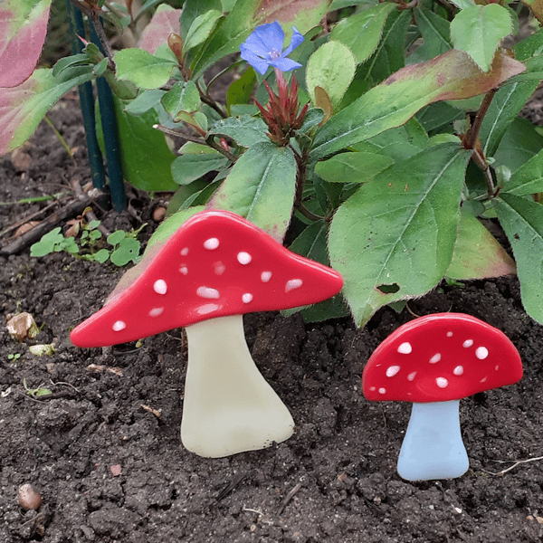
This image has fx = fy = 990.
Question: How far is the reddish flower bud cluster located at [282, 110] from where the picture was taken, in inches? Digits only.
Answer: 13.4

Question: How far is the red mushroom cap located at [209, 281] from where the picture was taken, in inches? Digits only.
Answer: 13.3

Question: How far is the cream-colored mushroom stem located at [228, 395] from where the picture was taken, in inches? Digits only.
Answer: 14.3

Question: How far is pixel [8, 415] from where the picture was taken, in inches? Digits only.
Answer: 15.6

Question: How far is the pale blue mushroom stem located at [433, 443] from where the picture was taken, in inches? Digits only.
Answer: 14.0

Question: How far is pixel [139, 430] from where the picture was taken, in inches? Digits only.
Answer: 15.2

